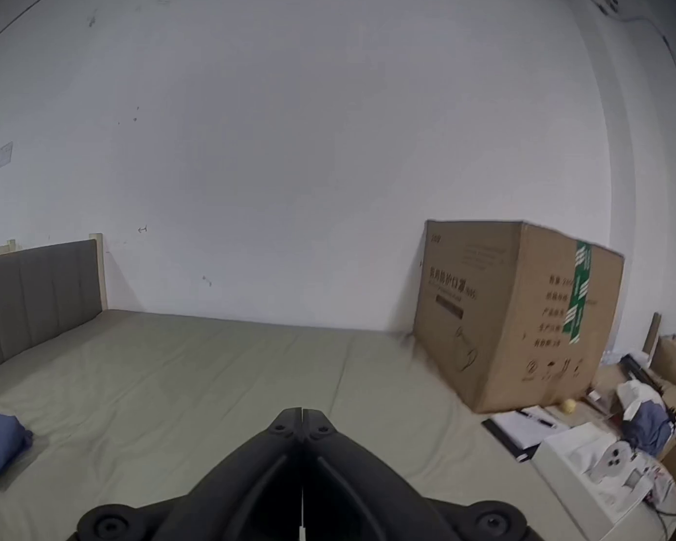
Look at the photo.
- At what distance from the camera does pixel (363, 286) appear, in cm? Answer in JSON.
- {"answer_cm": 117.0}
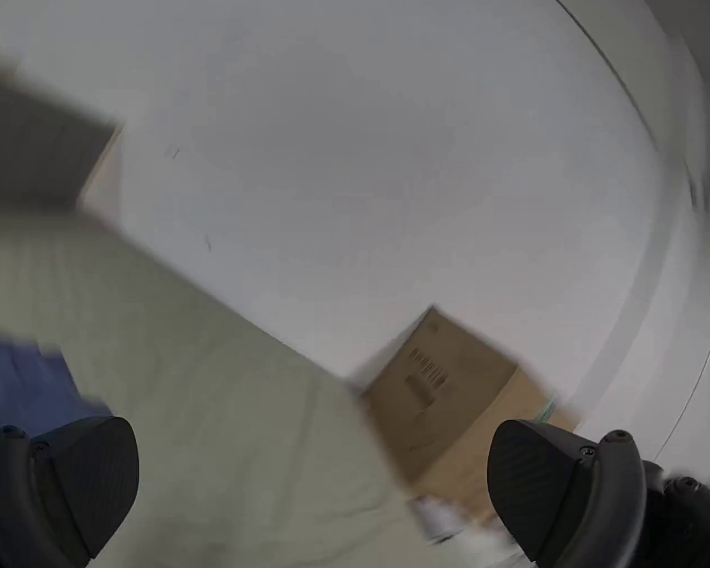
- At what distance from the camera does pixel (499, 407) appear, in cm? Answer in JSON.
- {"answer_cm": 82.6}
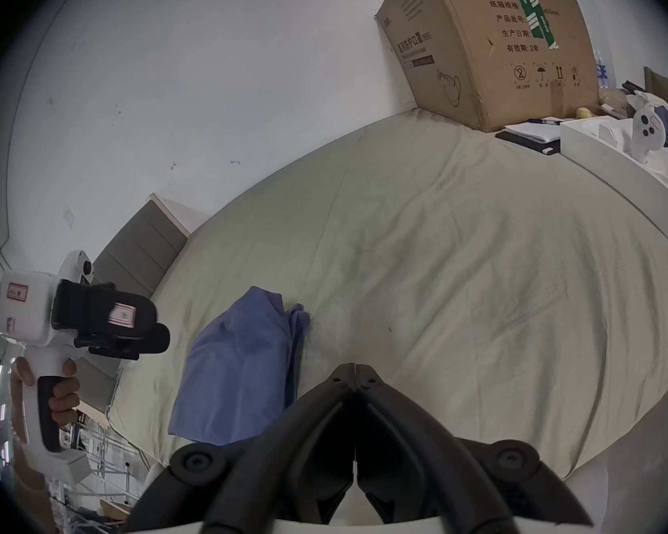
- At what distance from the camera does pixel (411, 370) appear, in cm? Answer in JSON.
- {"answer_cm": 18.2}
